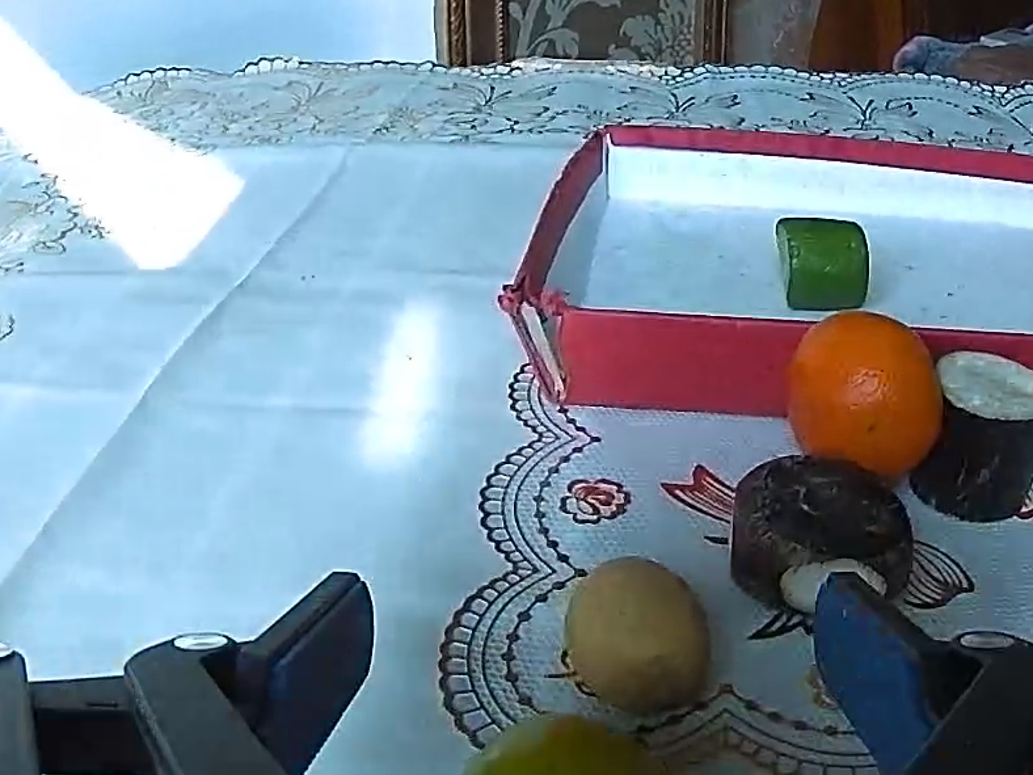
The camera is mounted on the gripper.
If the image were cropped to keep only x < width / 2, would the part of the red-edged tray seen at [682, 206] be cut out?

yes

Which way should the camera turn, right or left, for the orange seen at [864, 390] to leave the frame before whatever is at the centre of the current view does?

left

If a pan meant to centre the orange seen at [864, 390] went the wrong way, which edge of the view would the orange seen at [864, 390] drift toward, left or right?

right

